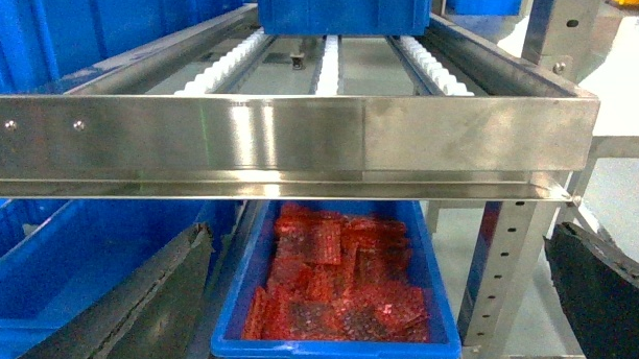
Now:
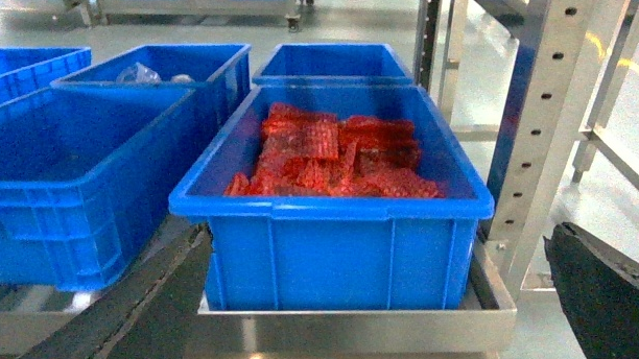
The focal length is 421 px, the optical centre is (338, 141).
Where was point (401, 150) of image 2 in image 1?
[394, 250]
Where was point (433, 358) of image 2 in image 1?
out of view
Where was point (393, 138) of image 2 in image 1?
[387, 238]
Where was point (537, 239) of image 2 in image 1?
[504, 345]
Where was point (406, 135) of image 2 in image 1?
[398, 234]
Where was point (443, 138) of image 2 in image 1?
[425, 259]
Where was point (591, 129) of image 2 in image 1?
[570, 199]
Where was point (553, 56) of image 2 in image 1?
[510, 228]
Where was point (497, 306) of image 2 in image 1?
out of view
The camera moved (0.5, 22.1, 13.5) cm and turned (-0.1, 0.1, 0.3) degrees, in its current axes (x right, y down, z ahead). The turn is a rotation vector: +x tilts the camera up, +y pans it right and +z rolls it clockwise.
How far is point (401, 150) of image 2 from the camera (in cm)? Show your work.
Same point in image 1: (394, 250)
Lens distortion: small
Corrected for the turn = (394, 250) rotated by (0.1, -0.1, -0.3) degrees = (394, 249)
Disparity in y = 249 - 150 = 99 px
Pixels from centre = 249 - 141 = 108 px
Depth = (focal length * move down - pixels from centre * move ahead) / disparity = (421 * 22.1 - 108 * 13.5) / 99 = (9304.1 - 1458) / 99 = 7846.1 / 99 = 79.3 cm
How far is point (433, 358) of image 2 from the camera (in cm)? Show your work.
Same point in image 1: out of view, so can't triangulate
Depth by eye ≈ 53.4 cm
